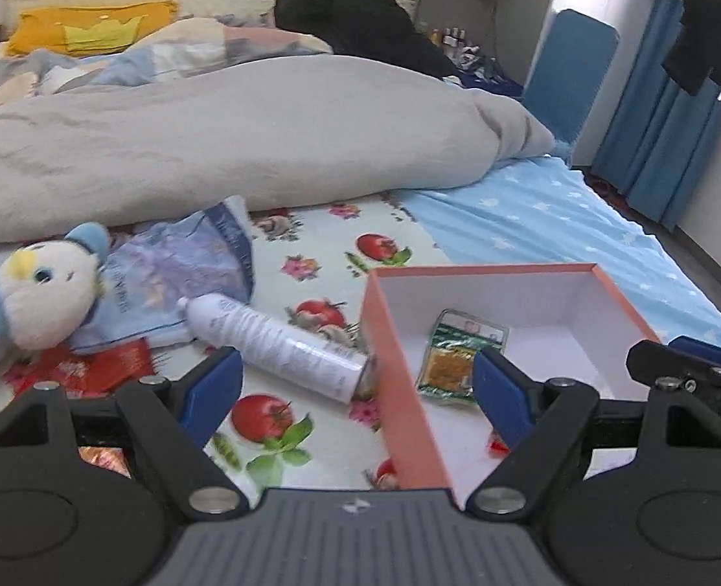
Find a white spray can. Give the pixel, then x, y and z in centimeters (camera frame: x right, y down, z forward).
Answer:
(282,349), at (-8.3, 6.1, 51.3)

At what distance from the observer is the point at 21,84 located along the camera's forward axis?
870 millimetres

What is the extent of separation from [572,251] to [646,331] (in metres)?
0.356

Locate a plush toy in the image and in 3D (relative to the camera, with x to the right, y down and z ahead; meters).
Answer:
(17,297), at (-0.356, 0.015, 0.412)

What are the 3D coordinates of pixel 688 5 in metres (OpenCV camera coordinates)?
(0.997, -0.829, 1.007)

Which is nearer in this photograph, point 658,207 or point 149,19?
point 149,19

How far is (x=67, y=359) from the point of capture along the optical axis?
1.534ft

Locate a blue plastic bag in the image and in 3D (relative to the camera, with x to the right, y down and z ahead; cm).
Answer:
[185,271], at (-20.7, -2.3, 54.9)

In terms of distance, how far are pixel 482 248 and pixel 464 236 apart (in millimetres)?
40

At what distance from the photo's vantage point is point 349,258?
0.731 metres

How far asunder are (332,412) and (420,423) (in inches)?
5.88

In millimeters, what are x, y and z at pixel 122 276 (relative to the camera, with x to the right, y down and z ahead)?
(-275, -14, 513)

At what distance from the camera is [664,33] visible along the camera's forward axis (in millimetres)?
1857

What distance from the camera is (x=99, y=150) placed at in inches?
27.33

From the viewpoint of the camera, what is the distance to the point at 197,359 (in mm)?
540

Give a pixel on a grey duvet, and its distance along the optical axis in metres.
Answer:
(166, 142), 0.737 metres

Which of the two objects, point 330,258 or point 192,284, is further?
point 330,258

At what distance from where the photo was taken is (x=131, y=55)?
925 mm

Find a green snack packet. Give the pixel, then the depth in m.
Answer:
(457, 359), 0.586 m

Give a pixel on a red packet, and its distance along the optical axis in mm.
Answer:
(101, 371), 479 mm

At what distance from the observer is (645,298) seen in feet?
2.532

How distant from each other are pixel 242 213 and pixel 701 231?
96.09 inches

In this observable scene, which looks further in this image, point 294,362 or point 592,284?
point 592,284
